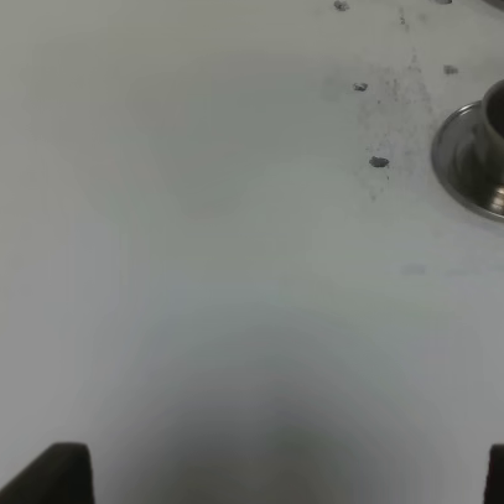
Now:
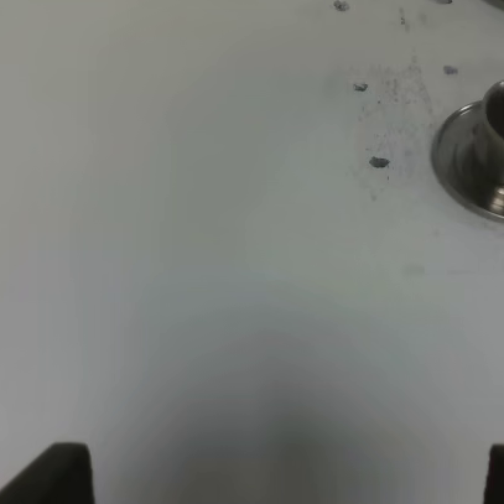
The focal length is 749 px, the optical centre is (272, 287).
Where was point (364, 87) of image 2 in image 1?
[364, 87]
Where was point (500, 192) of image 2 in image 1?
[500, 192]
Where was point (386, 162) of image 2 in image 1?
[386, 162]
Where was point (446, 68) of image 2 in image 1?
[446, 68]
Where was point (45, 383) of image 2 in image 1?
[44, 382]
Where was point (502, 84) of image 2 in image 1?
[501, 84]
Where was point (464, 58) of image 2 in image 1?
[464, 58]
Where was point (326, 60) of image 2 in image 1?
[326, 59]
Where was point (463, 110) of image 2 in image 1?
[463, 110]
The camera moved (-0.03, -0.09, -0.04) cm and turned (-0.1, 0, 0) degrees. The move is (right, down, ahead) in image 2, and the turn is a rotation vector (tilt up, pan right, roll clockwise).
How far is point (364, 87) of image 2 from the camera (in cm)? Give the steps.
Same point in image 1: (364, 87)
Lens distortion: small
Without the rotation = (364, 87) rotated by (0.1, 0, 0) degrees = (364, 86)
Parallax in y = 86 - 87 = -1 px, too small to triangulate
Estimated depth ≈ 46.9 cm
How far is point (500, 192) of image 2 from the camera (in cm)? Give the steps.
Same point in image 1: (500, 192)
Lens distortion: small
Without the rotation = (500, 192) rotated by (0.1, 0, 0) degrees = (500, 191)
Parallax in y = 191 - 192 = -1 px, too small to triangulate
Estimated depth ≈ 41.9 cm
